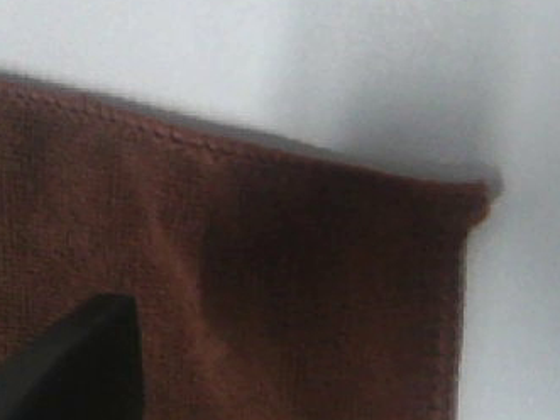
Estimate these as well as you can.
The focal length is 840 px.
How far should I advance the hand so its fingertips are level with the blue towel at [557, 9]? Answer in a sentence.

I don't see any blue towel in this image.

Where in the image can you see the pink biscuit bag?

This photo doesn't show any pink biscuit bag.

